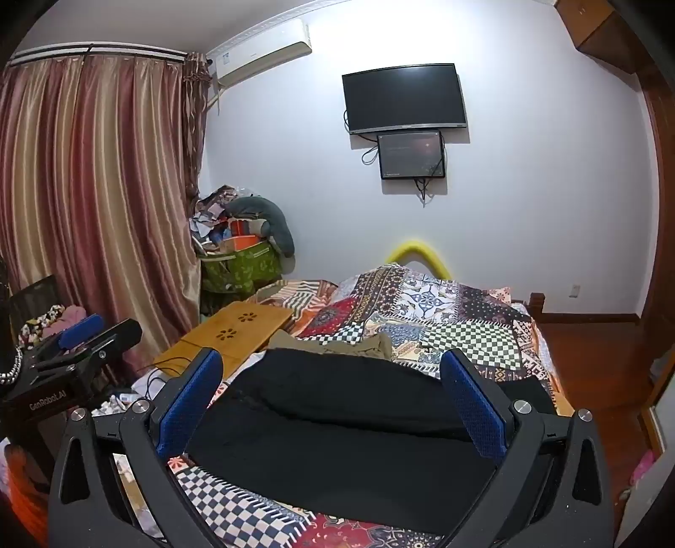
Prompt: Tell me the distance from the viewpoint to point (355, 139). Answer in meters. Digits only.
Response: 1.541

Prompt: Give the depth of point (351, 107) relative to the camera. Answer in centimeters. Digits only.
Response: 139.3

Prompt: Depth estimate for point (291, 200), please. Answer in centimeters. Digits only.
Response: 187.7

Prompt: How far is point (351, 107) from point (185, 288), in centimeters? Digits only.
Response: 168.9

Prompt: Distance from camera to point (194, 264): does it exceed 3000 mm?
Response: nope

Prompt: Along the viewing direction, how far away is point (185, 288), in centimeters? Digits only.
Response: 169.8

